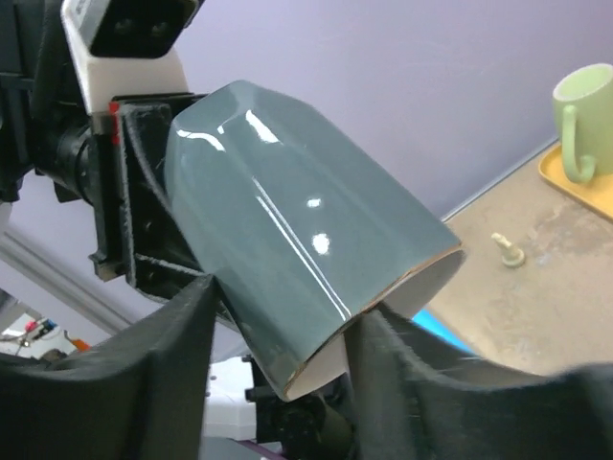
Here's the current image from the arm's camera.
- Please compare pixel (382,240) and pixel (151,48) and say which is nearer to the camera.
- Pixel (382,240)
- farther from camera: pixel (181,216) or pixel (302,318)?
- Pixel (181,216)
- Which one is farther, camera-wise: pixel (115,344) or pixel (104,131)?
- Pixel (104,131)
